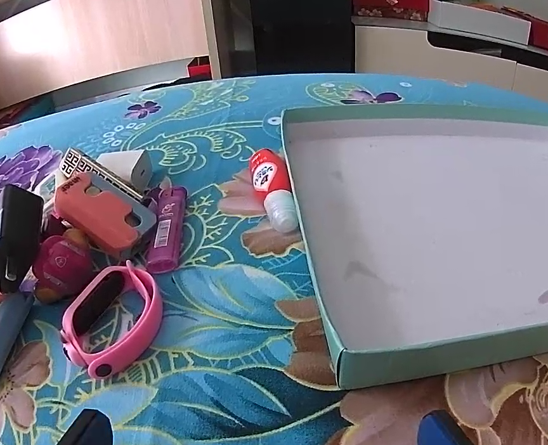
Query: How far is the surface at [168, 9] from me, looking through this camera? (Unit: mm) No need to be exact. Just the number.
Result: 1259
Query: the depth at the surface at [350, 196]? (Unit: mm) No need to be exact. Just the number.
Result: 260
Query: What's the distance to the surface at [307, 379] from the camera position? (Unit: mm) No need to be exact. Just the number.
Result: 159
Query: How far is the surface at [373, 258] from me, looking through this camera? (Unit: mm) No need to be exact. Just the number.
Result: 214
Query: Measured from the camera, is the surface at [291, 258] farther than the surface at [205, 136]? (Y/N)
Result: N
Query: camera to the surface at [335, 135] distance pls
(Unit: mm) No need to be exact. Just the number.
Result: 325
